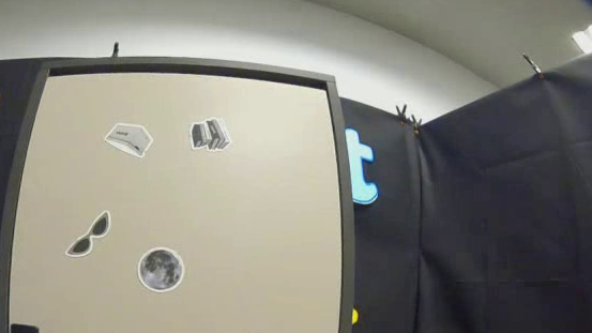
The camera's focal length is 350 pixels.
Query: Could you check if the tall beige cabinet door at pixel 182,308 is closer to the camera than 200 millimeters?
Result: No.
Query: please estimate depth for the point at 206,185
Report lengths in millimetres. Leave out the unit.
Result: 331
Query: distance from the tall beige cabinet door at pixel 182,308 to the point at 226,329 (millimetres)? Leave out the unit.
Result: 46
